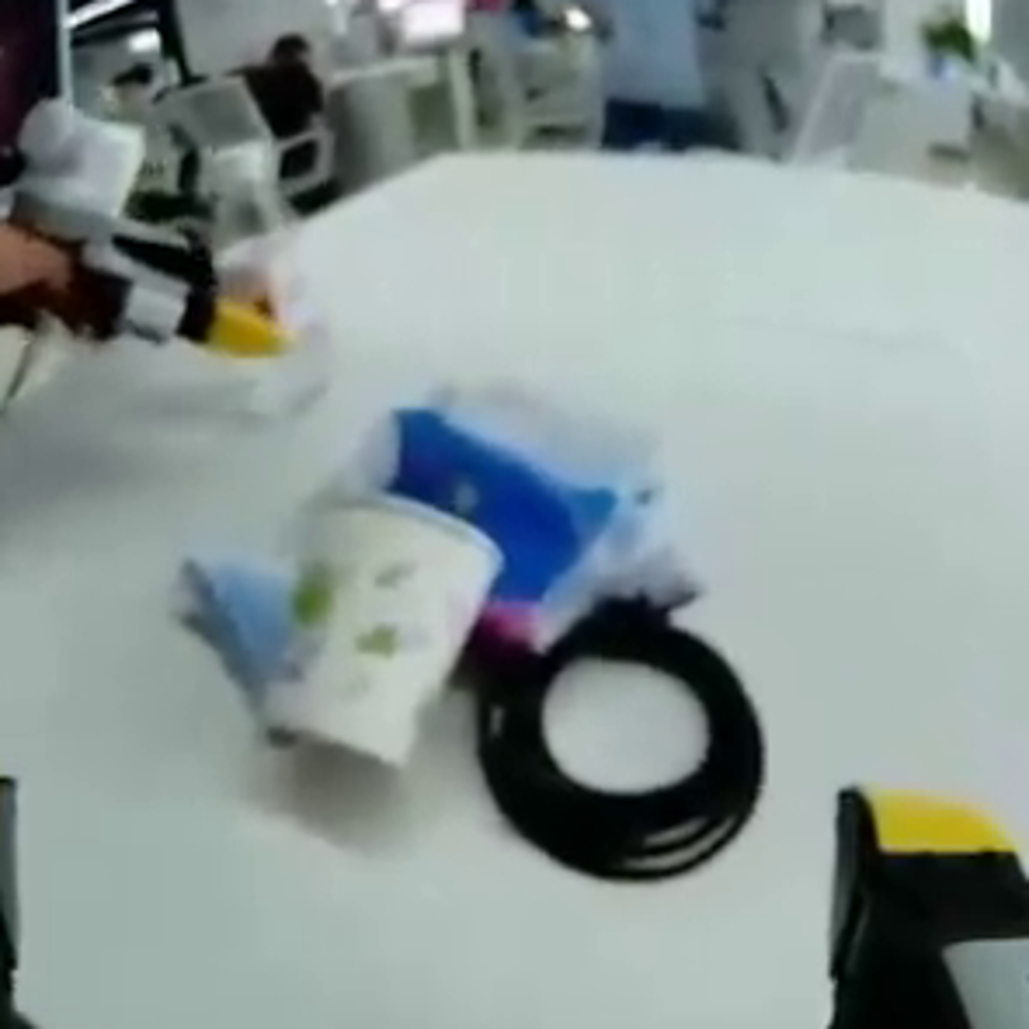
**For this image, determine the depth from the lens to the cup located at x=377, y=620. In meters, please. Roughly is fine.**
0.23 m

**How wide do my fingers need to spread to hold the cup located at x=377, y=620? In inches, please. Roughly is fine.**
2 in

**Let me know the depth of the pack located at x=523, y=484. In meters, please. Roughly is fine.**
0.31 m

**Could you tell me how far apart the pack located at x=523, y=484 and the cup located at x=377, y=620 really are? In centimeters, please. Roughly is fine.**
10 cm

